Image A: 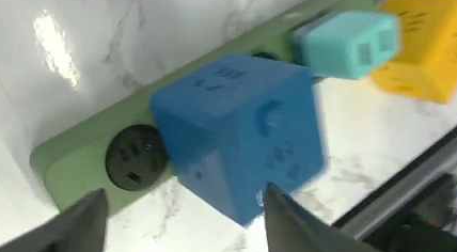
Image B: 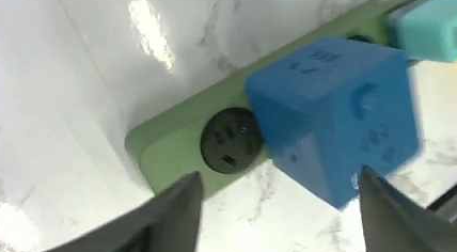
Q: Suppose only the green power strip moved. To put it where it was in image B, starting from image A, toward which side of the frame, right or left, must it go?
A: Right
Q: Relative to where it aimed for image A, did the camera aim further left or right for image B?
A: Left
